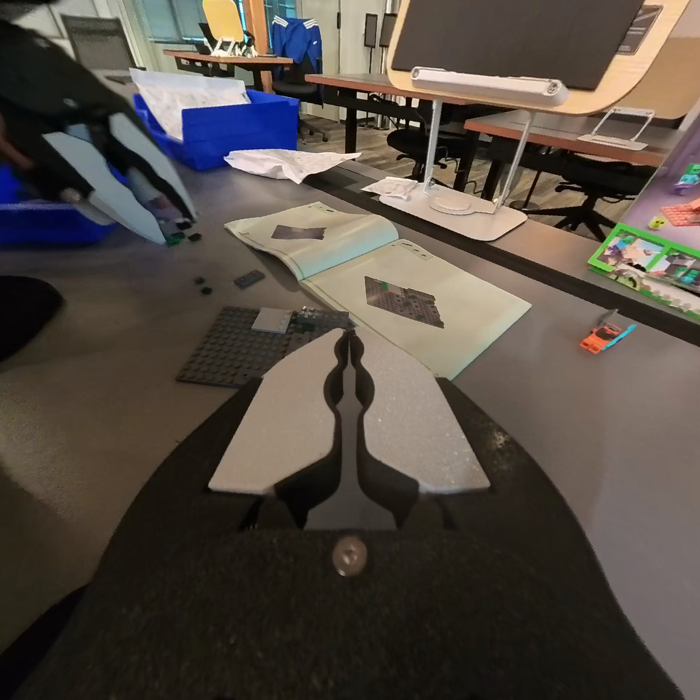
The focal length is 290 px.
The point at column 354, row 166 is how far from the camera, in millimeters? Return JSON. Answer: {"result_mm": 682}
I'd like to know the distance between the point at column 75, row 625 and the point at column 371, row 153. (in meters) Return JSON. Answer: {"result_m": 4.335}
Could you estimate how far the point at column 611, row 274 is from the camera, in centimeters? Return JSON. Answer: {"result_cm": 37.5}
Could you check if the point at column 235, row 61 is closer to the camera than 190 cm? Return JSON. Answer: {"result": false}
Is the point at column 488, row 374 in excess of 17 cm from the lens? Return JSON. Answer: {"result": true}
